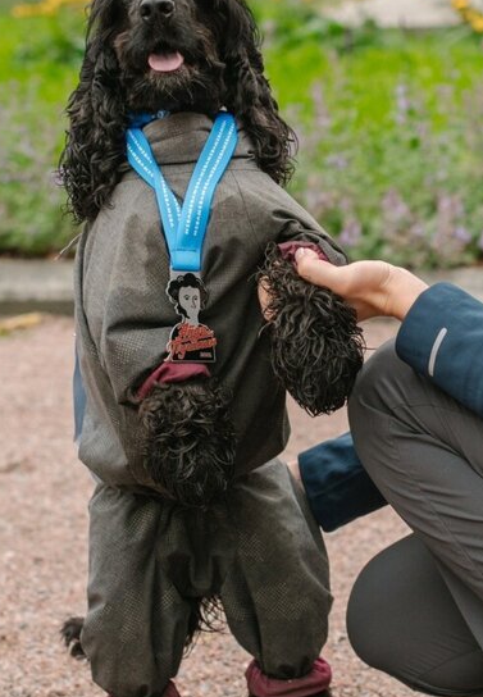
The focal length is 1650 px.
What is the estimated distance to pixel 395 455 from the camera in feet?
7.97

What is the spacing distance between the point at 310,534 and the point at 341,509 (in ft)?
0.28

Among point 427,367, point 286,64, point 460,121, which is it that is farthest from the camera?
point 286,64

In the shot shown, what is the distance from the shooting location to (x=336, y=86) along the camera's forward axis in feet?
20.6

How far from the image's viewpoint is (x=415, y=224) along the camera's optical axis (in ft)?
17.5

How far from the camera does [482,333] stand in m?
2.28

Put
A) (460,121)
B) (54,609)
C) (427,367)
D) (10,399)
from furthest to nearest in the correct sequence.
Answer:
(460,121)
(10,399)
(54,609)
(427,367)

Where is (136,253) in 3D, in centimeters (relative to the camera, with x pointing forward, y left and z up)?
(234, 15, 14)

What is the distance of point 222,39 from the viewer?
245 cm

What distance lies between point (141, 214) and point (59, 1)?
6744 mm

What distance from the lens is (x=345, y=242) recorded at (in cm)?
530

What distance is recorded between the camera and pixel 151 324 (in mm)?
2346

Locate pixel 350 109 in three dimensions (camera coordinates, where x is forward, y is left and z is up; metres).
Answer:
(6.23, -0.41, 0.91)

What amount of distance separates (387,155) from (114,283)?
3444mm

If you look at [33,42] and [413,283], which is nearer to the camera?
[413,283]

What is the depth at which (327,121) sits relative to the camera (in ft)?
19.0

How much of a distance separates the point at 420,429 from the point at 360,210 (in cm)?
310

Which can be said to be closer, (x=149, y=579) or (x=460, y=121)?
(x=149, y=579)

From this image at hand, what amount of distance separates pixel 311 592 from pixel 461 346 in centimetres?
53

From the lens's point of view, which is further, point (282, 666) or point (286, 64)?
point (286, 64)

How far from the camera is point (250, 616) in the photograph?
8.65 feet

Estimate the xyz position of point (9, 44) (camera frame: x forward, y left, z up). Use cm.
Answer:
(872, 124, 162)

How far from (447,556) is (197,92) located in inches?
30.2
